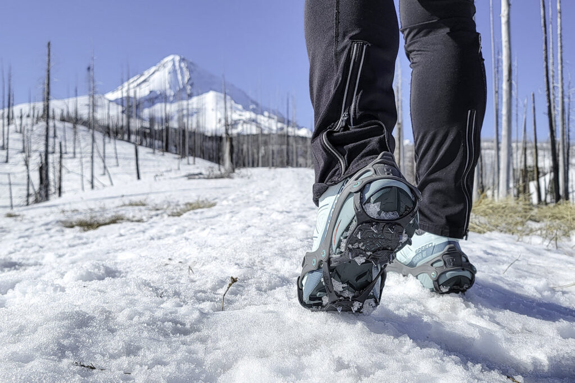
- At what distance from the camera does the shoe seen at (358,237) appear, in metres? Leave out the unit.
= 0.616
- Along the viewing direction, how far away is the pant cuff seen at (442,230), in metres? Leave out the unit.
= 0.898
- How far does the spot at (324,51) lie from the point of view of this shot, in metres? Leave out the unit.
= 0.722
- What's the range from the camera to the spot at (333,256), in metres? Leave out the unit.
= 0.642
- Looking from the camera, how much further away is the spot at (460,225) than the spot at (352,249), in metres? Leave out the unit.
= 0.273
